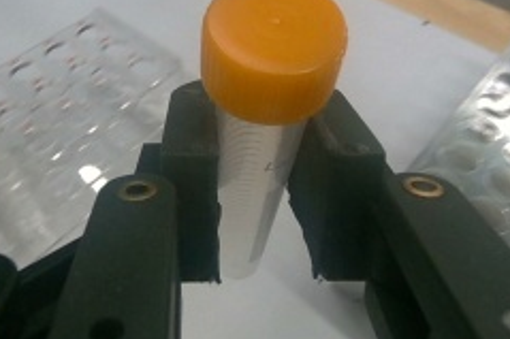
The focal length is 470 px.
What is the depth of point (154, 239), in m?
0.06
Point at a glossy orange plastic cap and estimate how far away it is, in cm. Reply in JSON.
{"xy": [274, 39], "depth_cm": 5.9}
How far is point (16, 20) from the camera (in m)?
0.41
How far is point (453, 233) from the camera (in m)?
0.06
